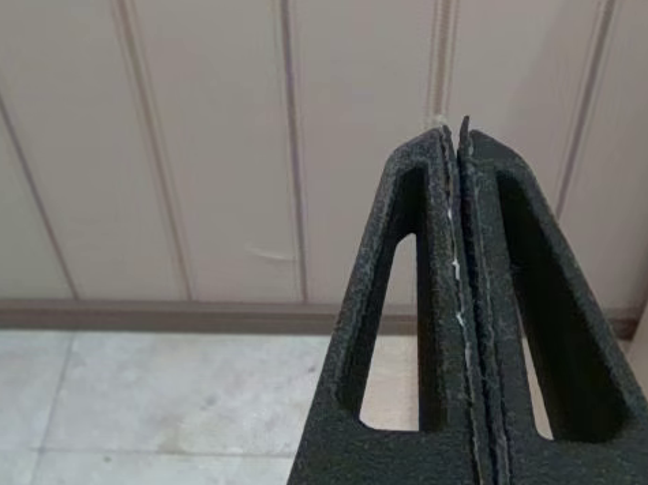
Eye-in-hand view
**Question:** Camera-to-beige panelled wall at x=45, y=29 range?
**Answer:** Approx. 74.4 centimeters.

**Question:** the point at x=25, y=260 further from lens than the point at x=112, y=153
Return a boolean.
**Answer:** True

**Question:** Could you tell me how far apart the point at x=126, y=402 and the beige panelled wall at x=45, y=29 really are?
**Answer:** Approx. 43.7 centimeters.

